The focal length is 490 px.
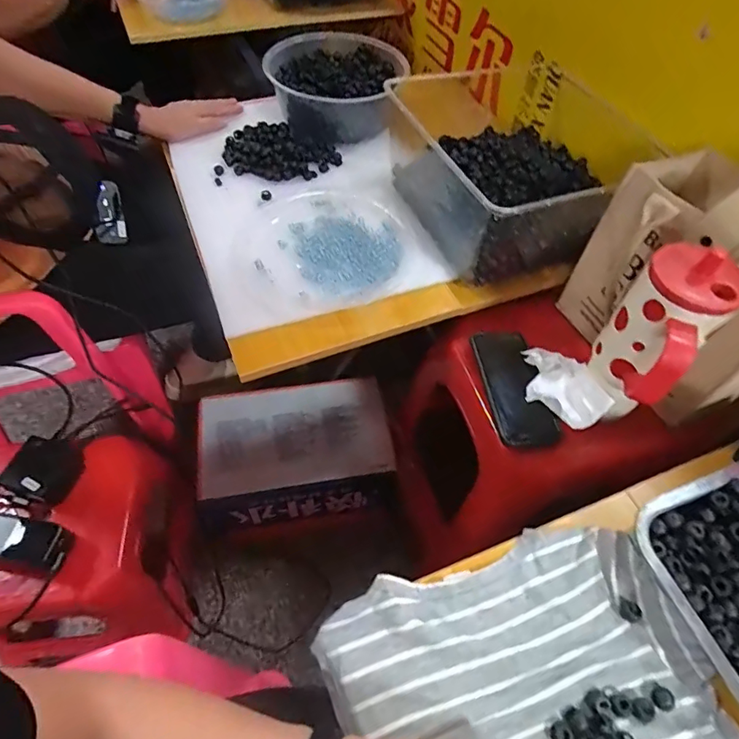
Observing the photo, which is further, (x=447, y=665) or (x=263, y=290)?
(x=263, y=290)

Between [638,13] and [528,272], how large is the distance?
3.464 ft

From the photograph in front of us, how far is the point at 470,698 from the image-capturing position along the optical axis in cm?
36.5

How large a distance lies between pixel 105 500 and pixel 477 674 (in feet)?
2.04

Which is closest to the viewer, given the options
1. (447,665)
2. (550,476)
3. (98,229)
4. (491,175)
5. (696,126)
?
(447,665)

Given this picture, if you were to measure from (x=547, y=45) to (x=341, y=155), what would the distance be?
34.11 inches

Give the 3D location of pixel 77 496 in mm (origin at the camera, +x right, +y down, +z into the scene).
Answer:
(-430, 188, 721)

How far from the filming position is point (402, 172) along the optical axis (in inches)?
29.79

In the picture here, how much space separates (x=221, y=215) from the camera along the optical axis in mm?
727

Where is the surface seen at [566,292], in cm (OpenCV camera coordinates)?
(27.4, -10.7, 68.2)

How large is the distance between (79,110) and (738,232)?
0.86m

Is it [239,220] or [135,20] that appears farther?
[135,20]

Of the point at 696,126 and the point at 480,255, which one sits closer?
the point at 480,255

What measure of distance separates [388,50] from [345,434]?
0.67m

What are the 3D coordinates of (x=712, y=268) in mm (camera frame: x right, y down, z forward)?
(307, -90, 438)

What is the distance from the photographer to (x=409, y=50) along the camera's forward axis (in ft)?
3.78

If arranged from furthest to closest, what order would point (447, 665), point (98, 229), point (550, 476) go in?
point (98, 229) > point (550, 476) > point (447, 665)

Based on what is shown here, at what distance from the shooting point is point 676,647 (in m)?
0.39

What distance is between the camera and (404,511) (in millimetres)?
960

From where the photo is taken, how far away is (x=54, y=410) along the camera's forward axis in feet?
3.42

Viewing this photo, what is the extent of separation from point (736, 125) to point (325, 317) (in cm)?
148.7

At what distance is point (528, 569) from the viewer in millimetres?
418

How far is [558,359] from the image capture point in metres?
0.62
